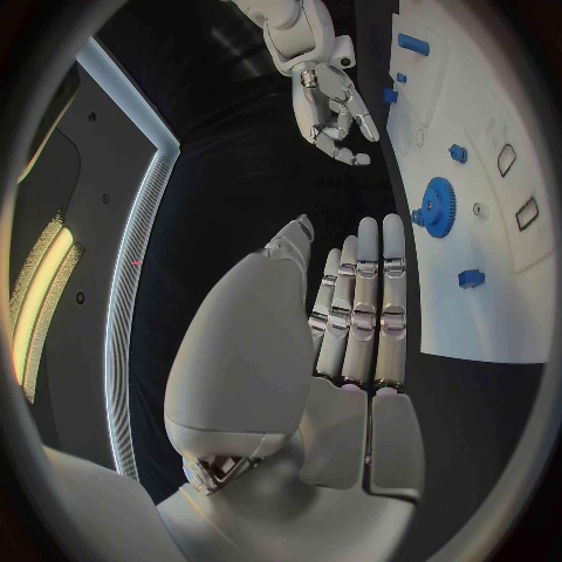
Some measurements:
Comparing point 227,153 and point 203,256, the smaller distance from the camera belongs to point 203,256.
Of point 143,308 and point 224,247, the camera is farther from point 143,308.
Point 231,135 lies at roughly 101.4 cm from the camera.
